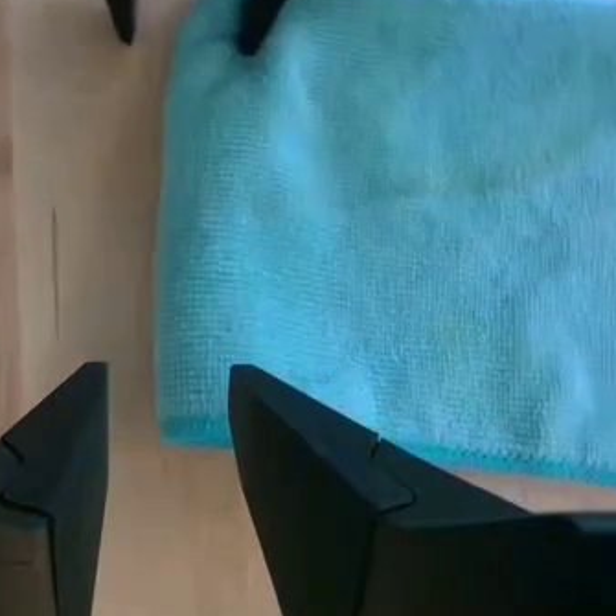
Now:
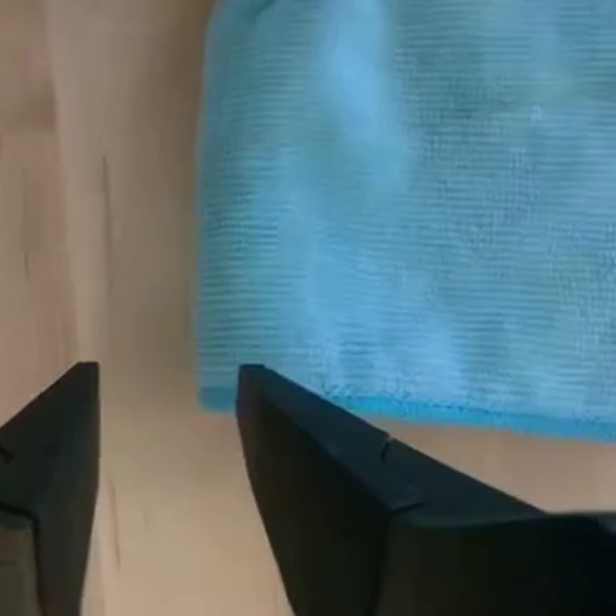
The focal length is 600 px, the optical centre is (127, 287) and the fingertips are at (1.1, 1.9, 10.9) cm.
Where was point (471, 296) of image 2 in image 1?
[380, 345]
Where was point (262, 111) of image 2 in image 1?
[220, 177]
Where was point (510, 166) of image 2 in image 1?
[409, 241]
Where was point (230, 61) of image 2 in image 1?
[189, 135]
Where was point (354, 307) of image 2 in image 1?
[292, 348]
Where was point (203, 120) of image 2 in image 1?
[161, 184]
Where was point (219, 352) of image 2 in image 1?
[184, 382]
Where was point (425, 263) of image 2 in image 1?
[345, 315]
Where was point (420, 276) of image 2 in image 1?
[342, 326]
